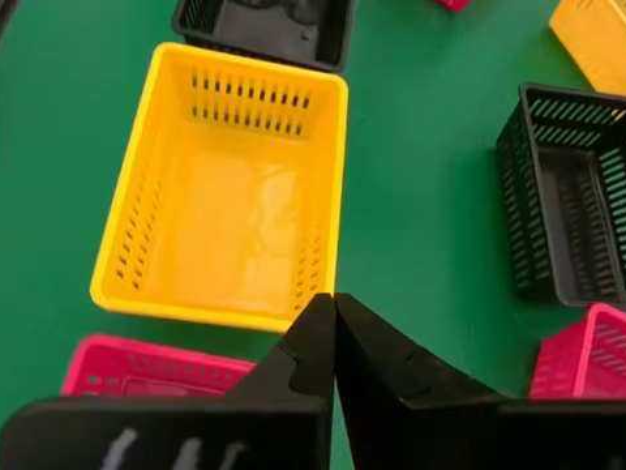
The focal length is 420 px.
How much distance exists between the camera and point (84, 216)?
261 millimetres

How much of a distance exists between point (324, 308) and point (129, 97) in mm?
269

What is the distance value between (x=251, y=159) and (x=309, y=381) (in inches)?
9.65

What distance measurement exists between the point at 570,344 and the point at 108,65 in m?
0.357

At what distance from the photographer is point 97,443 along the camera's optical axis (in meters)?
0.034

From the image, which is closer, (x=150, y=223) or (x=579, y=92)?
(x=150, y=223)

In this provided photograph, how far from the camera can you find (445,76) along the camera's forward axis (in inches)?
13.98

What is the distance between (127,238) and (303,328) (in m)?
0.163

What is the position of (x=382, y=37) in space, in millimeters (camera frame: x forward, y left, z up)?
(357, -58, 167)

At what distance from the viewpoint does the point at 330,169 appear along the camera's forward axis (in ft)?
0.784

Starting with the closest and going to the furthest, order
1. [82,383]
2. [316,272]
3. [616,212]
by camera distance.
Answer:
1. [82,383]
2. [316,272]
3. [616,212]

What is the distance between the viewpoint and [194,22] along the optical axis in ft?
0.926

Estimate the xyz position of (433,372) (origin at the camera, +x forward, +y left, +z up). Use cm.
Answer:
(6.5, -1.8, -2.1)

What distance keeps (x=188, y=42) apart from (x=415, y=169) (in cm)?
18.2

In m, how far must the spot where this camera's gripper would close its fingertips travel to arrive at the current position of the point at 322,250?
0.116

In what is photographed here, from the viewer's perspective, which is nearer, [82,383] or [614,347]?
[82,383]

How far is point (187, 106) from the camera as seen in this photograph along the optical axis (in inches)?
10.76

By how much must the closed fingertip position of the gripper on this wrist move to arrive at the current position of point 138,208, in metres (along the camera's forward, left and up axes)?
(0.116, 0.100, 0.033)

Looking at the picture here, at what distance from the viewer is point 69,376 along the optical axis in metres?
0.174

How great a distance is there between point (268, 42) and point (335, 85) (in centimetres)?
10.5

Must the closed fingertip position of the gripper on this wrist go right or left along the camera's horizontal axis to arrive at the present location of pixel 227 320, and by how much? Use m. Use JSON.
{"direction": "left", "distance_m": 0.045}

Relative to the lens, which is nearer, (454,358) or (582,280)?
(454,358)

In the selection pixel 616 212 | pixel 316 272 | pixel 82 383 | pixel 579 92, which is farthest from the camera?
pixel 616 212

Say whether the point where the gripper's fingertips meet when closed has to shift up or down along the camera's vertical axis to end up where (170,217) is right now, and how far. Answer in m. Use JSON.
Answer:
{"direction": "up", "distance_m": 0.030}

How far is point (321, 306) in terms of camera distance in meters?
0.095

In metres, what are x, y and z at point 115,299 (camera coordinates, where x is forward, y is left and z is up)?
(0.189, 0.092, -0.030)

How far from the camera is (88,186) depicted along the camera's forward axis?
0.877 feet
